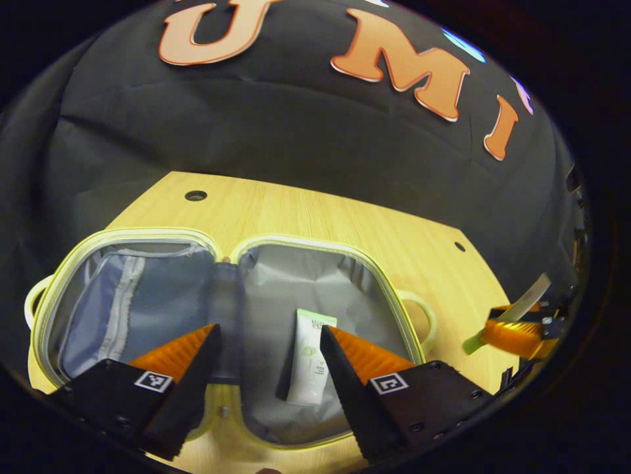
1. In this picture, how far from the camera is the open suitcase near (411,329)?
0.216 metres.
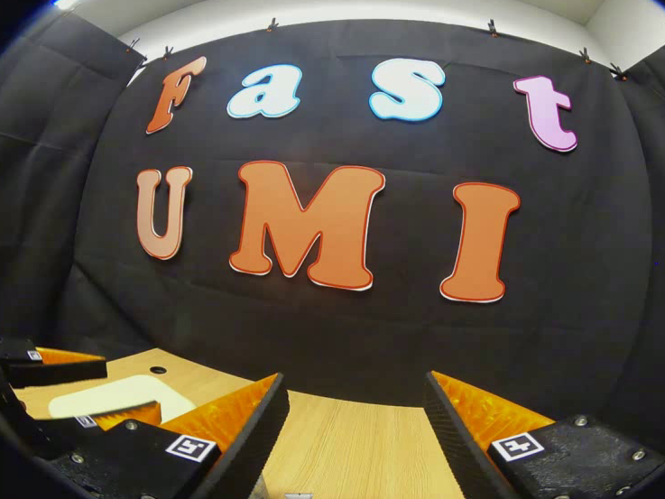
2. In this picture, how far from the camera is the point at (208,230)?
0.697 metres.
